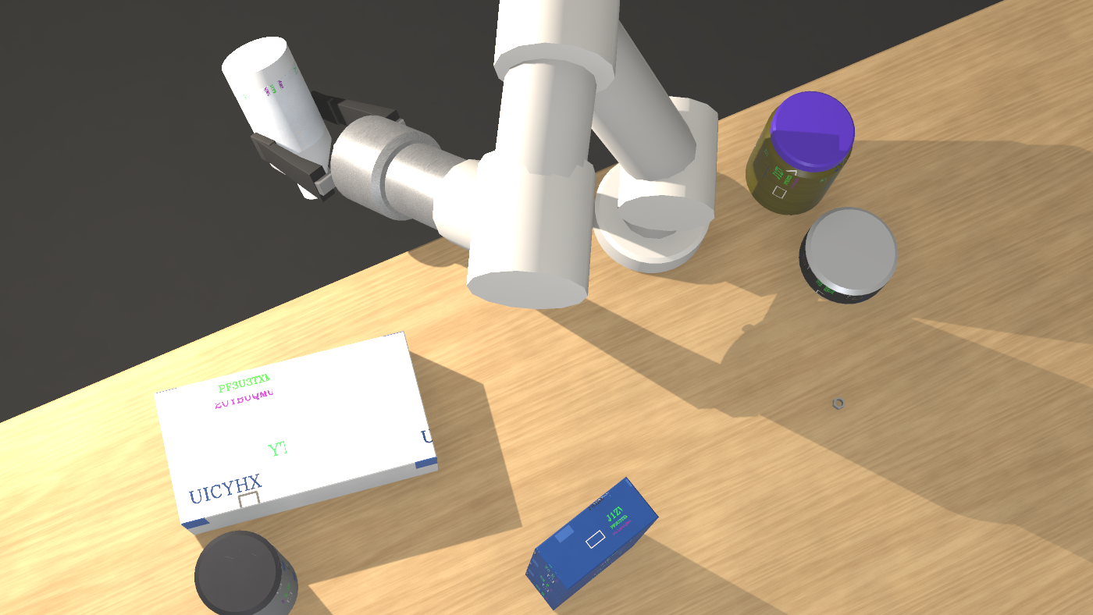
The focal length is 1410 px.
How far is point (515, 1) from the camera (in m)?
0.92
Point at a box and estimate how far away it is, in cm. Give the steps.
Location: (294, 433)
Opposite edges: (169, 465), (422, 401)
Size in the image = sqrt((422 - 169)**2 + (465 - 401)**2) = 261 px
True size ~ 21.2 cm
Distance = focal length * true size / size in the image = 1410 * 21.2 / 261 = 114.5 cm
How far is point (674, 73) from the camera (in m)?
2.03
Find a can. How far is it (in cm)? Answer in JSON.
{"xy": [245, 576], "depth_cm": 106.9}
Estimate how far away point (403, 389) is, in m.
1.18
